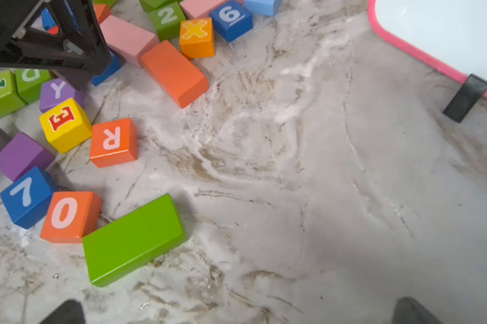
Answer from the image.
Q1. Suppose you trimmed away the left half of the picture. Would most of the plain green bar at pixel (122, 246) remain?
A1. No.

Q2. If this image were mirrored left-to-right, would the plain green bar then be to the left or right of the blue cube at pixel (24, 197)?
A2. Left.

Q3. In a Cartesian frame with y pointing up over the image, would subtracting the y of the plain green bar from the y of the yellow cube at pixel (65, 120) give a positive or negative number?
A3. Positive.

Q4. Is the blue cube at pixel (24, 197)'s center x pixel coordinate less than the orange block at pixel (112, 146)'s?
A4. Yes.

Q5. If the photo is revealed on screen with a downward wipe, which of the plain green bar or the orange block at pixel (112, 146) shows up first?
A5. The orange block.

